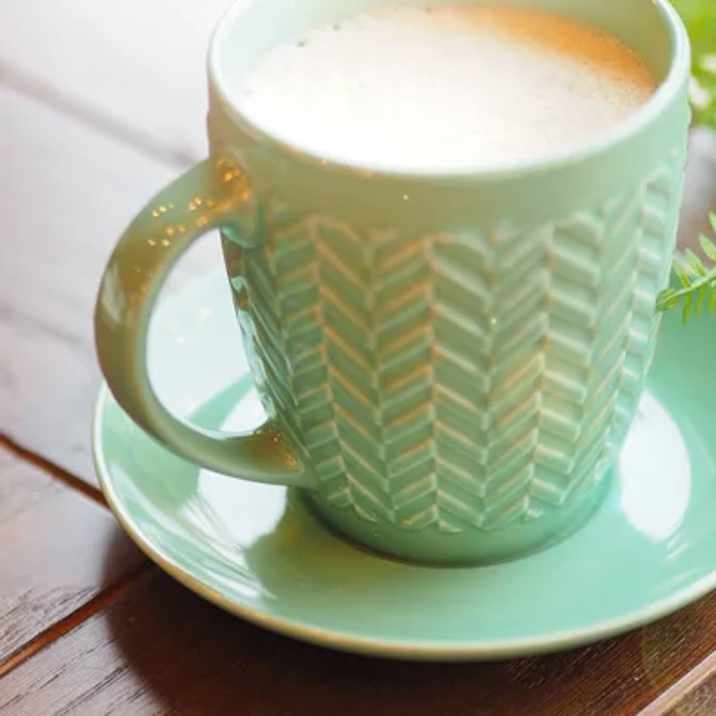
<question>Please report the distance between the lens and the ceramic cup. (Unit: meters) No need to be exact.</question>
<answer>0.37 m.</answer>
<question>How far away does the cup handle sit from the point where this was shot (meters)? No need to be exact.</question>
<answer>0.38 m.</answer>
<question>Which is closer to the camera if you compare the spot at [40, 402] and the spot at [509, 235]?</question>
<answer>The spot at [509, 235].</answer>
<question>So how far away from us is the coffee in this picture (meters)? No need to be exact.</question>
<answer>0.41 m.</answer>
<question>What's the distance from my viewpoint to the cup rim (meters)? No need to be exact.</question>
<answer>0.36 m.</answer>
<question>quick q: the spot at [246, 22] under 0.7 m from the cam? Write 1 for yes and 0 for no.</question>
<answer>1</answer>
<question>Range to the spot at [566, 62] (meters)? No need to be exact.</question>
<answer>0.42 m.</answer>
